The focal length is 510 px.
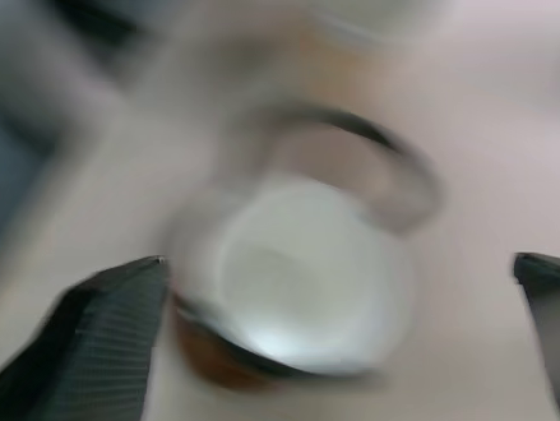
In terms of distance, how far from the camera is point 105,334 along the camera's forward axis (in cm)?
7.2

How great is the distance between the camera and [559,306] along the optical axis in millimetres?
85

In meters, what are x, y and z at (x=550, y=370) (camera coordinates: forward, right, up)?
(0.086, 0.048, -0.028)

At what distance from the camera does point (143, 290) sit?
0.294 feet

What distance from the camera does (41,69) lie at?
1.471 feet

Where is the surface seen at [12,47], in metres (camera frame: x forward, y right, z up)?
(0.425, -0.223, 0.135)

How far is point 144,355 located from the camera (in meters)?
0.09

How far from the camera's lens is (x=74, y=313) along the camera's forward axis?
0.234ft

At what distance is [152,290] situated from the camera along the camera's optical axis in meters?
0.10

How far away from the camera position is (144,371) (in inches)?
3.49

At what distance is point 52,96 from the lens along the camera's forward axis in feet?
1.52

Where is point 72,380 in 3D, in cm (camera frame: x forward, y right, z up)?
(6.2, -2.6, -2.1)

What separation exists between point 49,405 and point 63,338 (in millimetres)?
11
